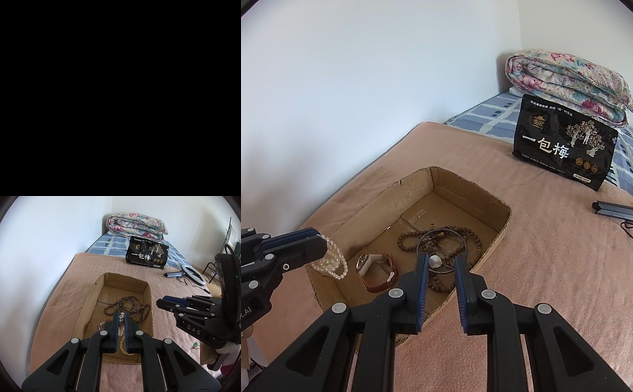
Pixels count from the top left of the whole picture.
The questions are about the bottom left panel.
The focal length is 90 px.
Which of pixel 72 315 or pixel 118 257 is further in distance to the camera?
pixel 118 257

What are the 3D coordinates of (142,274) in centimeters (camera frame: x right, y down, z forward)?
(10.5, -8.1, 44.6)

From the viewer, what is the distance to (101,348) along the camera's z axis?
64mm

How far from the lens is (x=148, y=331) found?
21.2 centimetres

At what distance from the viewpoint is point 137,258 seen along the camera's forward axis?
0.468 metres

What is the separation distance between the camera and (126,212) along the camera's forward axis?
2.536 feet

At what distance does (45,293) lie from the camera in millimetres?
271

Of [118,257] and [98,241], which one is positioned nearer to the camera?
[118,257]

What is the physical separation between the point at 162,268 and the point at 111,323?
0.519 m

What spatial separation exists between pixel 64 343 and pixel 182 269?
0.789 m

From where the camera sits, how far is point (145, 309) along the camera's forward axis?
276 mm

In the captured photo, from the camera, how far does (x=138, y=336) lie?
0.242 feet

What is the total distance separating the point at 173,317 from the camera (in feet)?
0.977

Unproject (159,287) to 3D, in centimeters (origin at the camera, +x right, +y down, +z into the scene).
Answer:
(17.6, -1.6, 40.0)

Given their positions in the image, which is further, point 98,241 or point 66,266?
point 98,241

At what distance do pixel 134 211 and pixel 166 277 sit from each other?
4.249 feet

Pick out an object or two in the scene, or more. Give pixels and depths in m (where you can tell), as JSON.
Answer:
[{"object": "folded floral quilt", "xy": [135, 225], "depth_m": 0.859}, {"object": "red cord", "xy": [195, 345]}, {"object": "black snack bag", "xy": [147, 256], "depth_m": 0.467}, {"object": "cream bead bracelet", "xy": [122, 344]}, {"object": "open cardboard box", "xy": [148, 292], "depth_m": 0.295}, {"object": "folded tripod", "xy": [175, 274], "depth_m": 0.477}]

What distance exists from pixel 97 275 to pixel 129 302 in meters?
0.192
